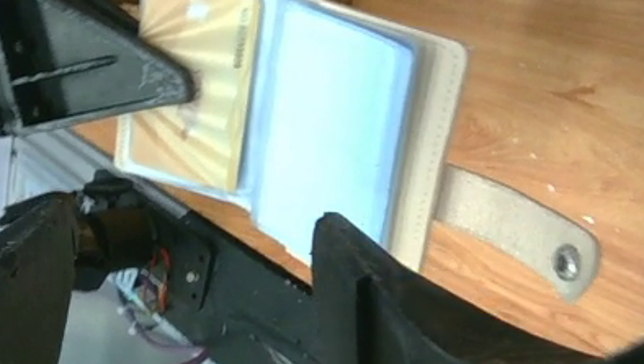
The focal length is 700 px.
The surface at (406, 162) is at a depth of 9.1 in.
The depth of the surface at (321, 46) is 9.8 in.
Of the surface at (69, 155) and the surface at (30, 340), the more remote from the camera is the surface at (69, 155).
In this photo, of the surface at (90, 312) and the surface at (182, 263), the one closer to the camera is the surface at (182, 263).
The surface at (492, 20) is at a depth of 17.5 in.
